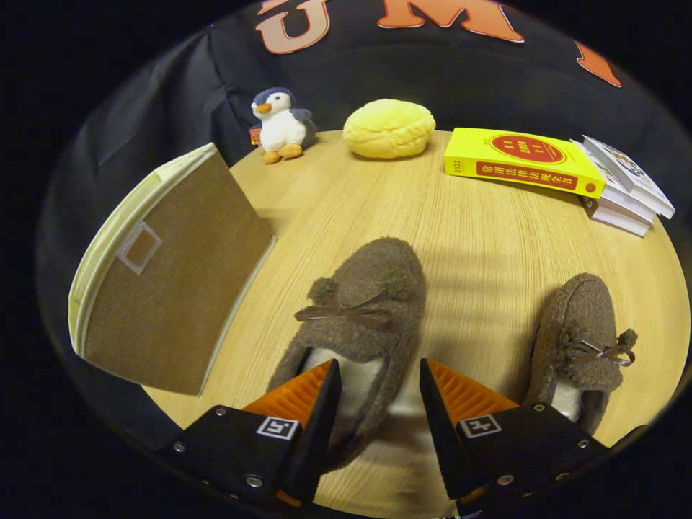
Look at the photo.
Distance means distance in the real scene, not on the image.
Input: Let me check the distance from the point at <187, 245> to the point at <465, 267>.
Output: about 285 mm
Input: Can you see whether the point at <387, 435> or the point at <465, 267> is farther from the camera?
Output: the point at <465, 267>
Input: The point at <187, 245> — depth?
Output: about 191 mm
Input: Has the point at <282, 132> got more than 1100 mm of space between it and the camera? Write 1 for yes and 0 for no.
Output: 0
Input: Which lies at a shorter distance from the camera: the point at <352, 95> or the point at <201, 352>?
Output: the point at <201, 352>
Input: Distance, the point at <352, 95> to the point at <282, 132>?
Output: about 286 mm
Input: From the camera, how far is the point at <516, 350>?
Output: about 162 mm
